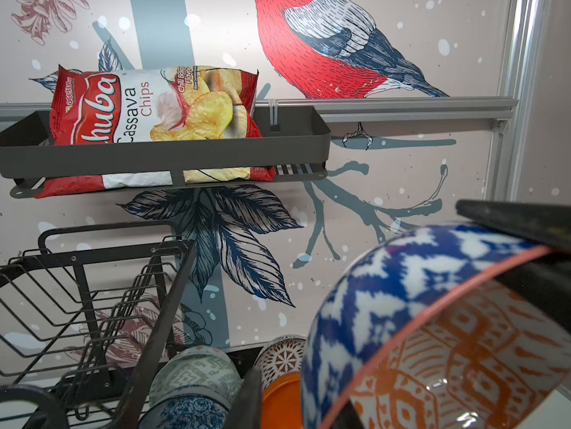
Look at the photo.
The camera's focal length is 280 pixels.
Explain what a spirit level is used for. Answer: A spirit level is used to check whether a surface is perfectly horizontal or vertical.
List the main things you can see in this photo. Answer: There is a bag of chips in a hanging tray, a black wire rack, several patterned bowls, a metal rail with a hook, and a wall decorated with a bird and leaves.
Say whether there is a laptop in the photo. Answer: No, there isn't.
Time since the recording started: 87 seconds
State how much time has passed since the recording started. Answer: 87 seconds have passed since the recording started.
Is the plain orange bowl at pixel 280,416 less than 0.2 meters away from where the picture was taken? Return a boolean. Answer: False
I want to know how far the point at pixel 282,358 is from the camera. (in metres) No need to be exact. Digits only. Answer: 0.38
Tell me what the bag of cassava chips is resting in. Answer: A dark grey hanging shelf tray.
